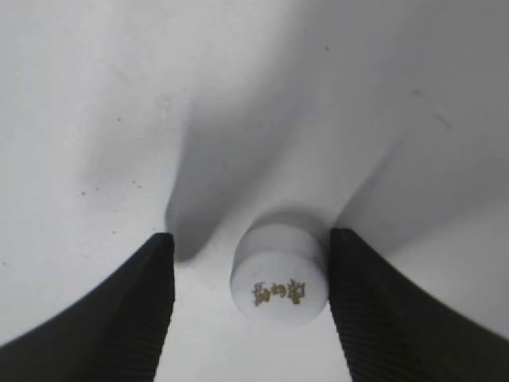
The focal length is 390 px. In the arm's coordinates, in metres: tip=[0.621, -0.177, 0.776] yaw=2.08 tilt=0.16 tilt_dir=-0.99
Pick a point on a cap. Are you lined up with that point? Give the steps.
Cap: at (280, 278)
Spot straight below the gripper: (252, 258)
Error right in the picture ≈ 0.010 m
Error up in the picture ≈ 0.003 m
Picture right, in the arm's axes = (cos(yaw), sin(yaw)) = (cos(2.08), sin(2.08)) = (-0.487, 0.873)
Picture up, in the arm's axes = (-sin(yaw), cos(yaw)) = (-0.873, -0.487)
Move = error right · picture right + error up · picture up = 0.010 · (-0.487, 0.873) + 0.003 · (-0.873, -0.487) = (-0.007, 0.007) m
New position = tip + move = (0.621, -0.177) + (-0.007, 0.007) = (0.614, -0.170) m
Distance to move = √((-0.007)² + 0.007²) = 0.010 m
Lined up (within 0.02 m)? 0.010 < 0.02, so yes
